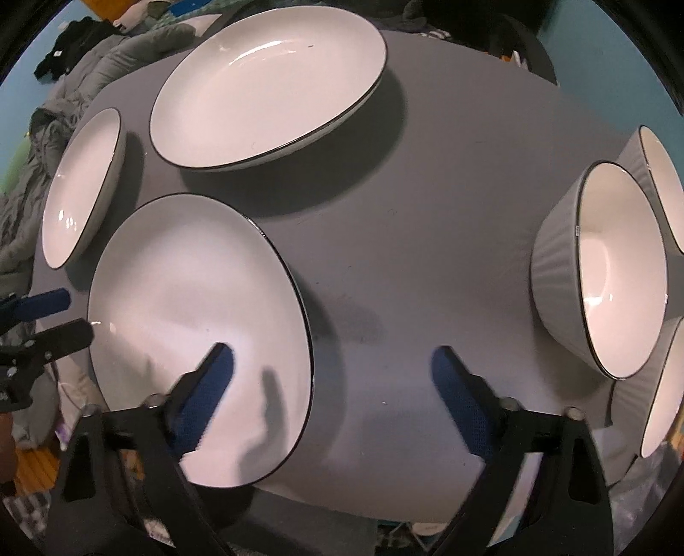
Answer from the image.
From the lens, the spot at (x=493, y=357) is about 13 cm away.
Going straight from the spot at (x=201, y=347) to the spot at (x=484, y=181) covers 20 cm.
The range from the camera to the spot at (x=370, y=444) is 13 cm.
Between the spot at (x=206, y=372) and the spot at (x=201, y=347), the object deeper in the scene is the spot at (x=201, y=347).
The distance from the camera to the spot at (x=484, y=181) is 13 cm.
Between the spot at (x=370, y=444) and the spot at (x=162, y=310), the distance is 16 cm.
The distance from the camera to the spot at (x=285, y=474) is 14 cm.
